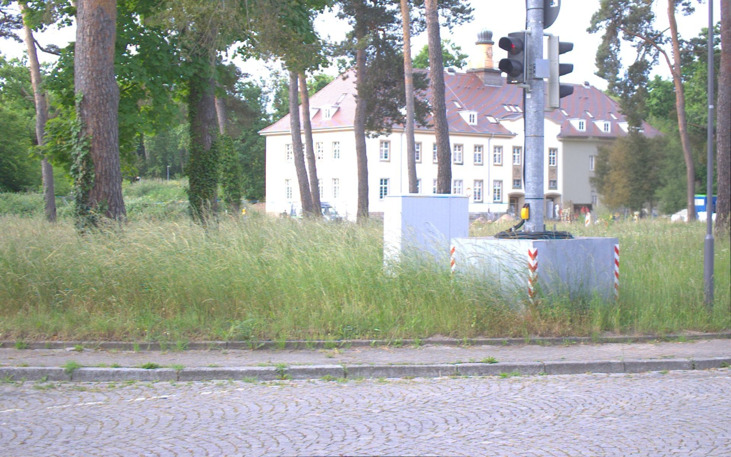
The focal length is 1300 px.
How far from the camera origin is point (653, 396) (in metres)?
10.9

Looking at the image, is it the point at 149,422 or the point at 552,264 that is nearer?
the point at 149,422

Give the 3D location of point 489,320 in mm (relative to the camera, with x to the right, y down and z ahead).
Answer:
(1375, 1041, 14239)

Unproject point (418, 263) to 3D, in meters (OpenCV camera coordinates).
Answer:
(0.64, 0.45, 15.04)

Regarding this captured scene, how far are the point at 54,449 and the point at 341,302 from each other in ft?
21.5

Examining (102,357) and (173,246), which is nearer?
(102,357)

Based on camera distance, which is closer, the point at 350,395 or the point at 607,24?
the point at 350,395

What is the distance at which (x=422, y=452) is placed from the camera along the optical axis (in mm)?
8248

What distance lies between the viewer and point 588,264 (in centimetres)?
1479

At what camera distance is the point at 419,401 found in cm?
1059

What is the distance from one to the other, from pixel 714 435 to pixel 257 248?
768 centimetres

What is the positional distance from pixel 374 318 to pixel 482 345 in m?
1.23

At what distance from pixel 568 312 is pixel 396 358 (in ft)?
7.23

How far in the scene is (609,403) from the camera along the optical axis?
410 inches

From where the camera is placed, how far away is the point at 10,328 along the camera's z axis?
1383cm

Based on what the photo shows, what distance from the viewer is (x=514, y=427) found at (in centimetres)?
928

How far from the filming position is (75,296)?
14.3 metres

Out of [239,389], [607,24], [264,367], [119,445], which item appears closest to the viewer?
[119,445]

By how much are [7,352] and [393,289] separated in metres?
4.24

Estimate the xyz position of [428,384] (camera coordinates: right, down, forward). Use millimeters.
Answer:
(606, 1485, 12156)

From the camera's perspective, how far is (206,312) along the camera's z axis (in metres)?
14.1

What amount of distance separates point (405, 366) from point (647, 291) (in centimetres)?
395

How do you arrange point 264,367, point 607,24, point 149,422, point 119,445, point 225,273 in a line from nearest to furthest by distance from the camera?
1. point 119,445
2. point 149,422
3. point 264,367
4. point 225,273
5. point 607,24
